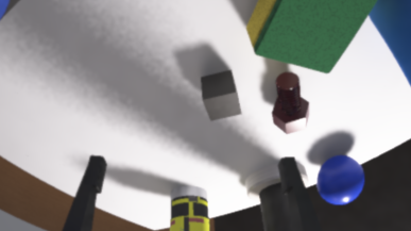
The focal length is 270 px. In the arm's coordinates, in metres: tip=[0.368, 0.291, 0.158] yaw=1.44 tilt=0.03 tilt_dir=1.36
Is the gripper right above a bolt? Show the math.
Bolt: pixel (290, 104)
Where the gripper would land: (189, 40)
Gap right in the picture ≈ 0.082 m
Gap up in the picture ≈ -0.045 m
Picture right, in the arm's axes = (cos(yaw), sin(yaw)) = (cos(1.44), sin(1.44)) = (0.130, 0.991)
Picture up, in the arm's axes = (-sin(yaw), cos(yaw)) = (-0.991, 0.130)
Move = gap right · picture right + gap up · picture up = 0.082 · (0.130, 0.991) + (-0.045) · (-0.991, 0.130) = (0.055, 0.075) m
New position = tip + move = (0.368, 0.291) + (0.055, 0.075) = (0.423, 0.366) m
Length of the move = √(0.055² + 0.075²) = 0.093 m
Lined up (within 0.02 m)? 0.093 ≥ 0.02, so no
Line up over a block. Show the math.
Block: pixel (220, 95)
Where the gripper would land: (189, 40)
Gap right in the picture ≈ 0.022 m
Gap up in the picture ≈ -0.031 m
Picture right, in the arm's axes = (cos(yaw), sin(yaw)) = (cos(1.44), sin(1.44)) = (0.130, 0.991)
Picture up, in the arm's axes = (-sin(yaw), cos(yaw)) = (-0.991, 0.130)
Move = gap right · picture right + gap up · picture up = 0.022 · (0.130, 0.991) + (-0.031) · (-0.991, 0.130) = (0.034, 0.018) m
New position = tip + move = (0.368, 0.291) + (0.034, 0.018) = (0.402, 0.309) m
Length of the move = √(0.034² + 0.018²) = 0.038 m
Lined up already (within 0.02 m)? 0.038 ≥ 0.02, so no
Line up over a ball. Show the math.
Ball: pixel (340, 179)
Where the gripper would land: (189, 40)
Gap right in the picture ≈ 0.181 m
Gap up in the picture ≈ -0.163 m
Picture right, in the arm's axes = (cos(yaw), sin(yaw)) = (cos(1.44), sin(1.44)) = (0.130, 0.991)
Picture up, in the arm's axes = (-sin(yaw), cos(yaw)) = (-0.991, 0.130)
Move = gap right · picture right + gap up · picture up = 0.181 · (0.130, 0.991) + (-0.163) · (-0.991, 0.130) = (0.185, 0.158) m
New position = tip + move = (0.368, 0.291) + (0.185, 0.158) = (0.553, 0.449) m
Length of the move = √(0.185² + 0.158²) = 0.243 m
Lined up already (within 0.02 m)? 0.243 ≥ 0.02, so no
